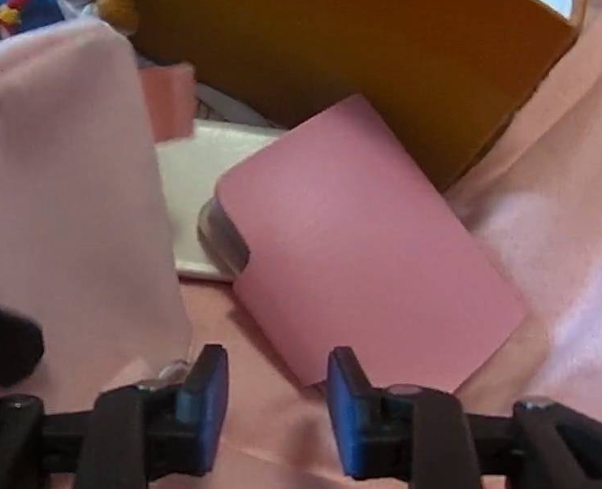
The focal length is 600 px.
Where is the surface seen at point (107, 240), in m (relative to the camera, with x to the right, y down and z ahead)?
(-0.054, -0.001, 0.165)

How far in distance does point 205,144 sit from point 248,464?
11.4 cm

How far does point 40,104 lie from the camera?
13.9cm

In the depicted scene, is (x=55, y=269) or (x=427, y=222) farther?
(x=427, y=222)

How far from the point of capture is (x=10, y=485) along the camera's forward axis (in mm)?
67

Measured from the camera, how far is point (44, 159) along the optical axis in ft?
0.475

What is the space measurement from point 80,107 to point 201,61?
107 millimetres

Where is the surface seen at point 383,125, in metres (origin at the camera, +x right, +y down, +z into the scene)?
(0.030, -0.043, 0.219)

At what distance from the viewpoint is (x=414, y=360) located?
0.652 ft

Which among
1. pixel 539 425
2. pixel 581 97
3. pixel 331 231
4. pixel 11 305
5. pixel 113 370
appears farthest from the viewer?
pixel 581 97

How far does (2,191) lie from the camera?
0.139 meters

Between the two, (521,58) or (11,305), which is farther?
(521,58)

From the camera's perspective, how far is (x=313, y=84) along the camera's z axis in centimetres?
23.0

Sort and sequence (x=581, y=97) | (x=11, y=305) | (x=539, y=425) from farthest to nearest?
(x=581, y=97) → (x=11, y=305) → (x=539, y=425)

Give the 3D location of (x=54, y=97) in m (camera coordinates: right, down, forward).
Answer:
(-0.062, -0.037, 0.141)

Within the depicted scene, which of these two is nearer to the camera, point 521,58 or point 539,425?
point 539,425

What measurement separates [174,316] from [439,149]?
0.119 metres

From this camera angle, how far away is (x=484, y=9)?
0.172 meters

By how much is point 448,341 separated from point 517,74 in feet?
0.304

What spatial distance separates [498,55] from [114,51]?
11.9 cm

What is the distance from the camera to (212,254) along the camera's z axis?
8.26 inches

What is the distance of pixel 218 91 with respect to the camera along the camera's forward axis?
0.836ft
